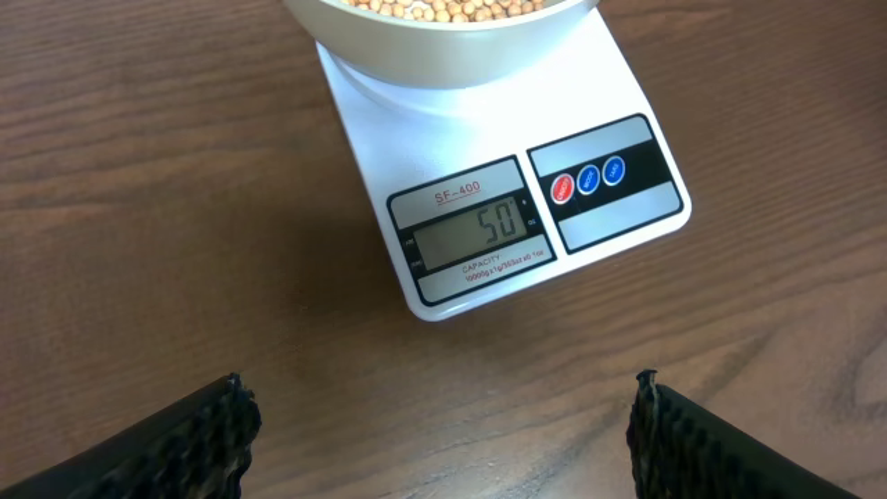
What's the approach distance from the fingertips to the scale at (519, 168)? In m, please.

0.145 meters

What two moves in the plane normal to the approach direction would put the TCP in line with the scale? In m, please.

0.035 meters to the right / 0.011 meters up

